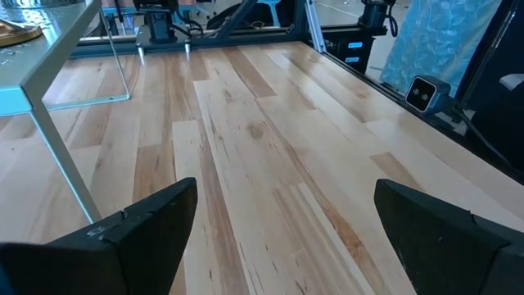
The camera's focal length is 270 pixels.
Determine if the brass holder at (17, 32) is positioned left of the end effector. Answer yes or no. yes
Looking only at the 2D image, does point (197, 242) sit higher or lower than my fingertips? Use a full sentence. In the 2D image, point (197, 242) appears lower than the fingertips.
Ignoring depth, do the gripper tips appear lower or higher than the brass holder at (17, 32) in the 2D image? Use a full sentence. In the 2D image, the gripper tips appear lower than the brass holder at (17, 32).
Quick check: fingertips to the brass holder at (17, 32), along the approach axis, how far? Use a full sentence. The along-axis distance from the fingertips to the brass holder at (17, 32) works out to 86 mm.
